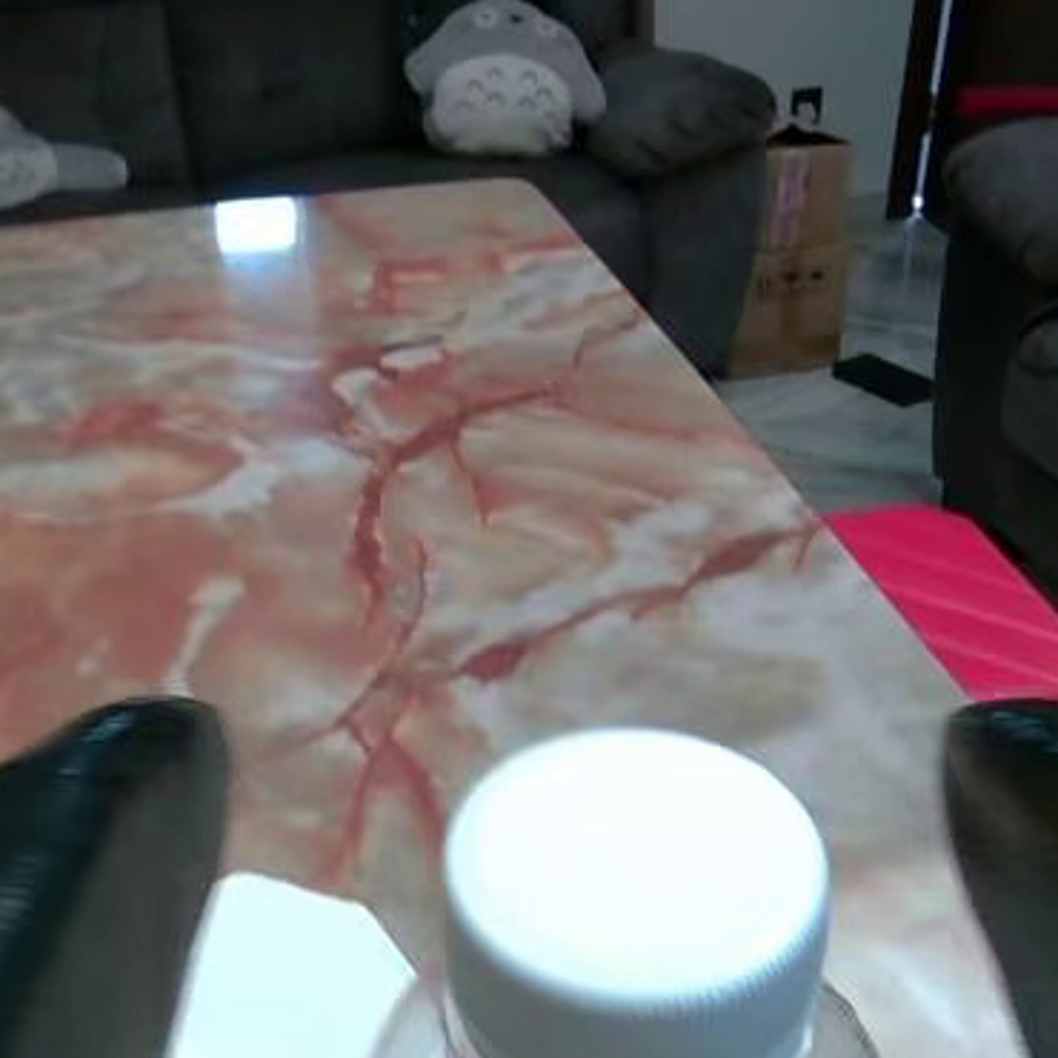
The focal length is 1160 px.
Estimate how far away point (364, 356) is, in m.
0.506
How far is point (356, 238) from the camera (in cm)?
65.3
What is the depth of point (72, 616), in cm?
34.7
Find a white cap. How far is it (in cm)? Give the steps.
Pixel: (636, 870)
Edges: (450, 932), (824, 932)
Apparent size = 824 - 450 = 374 px
True size ~ 2.5 cm
Distance = focal length * true size / apparent size = 1160 * 2.5 / 374 = 7.8 cm
